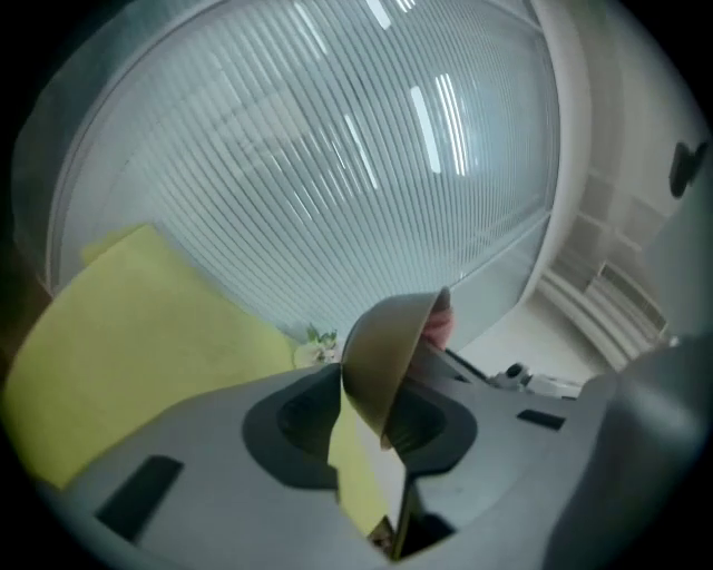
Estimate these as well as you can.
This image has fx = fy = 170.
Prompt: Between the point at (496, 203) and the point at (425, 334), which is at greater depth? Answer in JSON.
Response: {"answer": "point at (496, 203)"}

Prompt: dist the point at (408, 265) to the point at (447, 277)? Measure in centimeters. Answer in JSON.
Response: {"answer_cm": 23.3}

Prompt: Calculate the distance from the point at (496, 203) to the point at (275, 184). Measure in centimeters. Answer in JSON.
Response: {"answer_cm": 74.3}

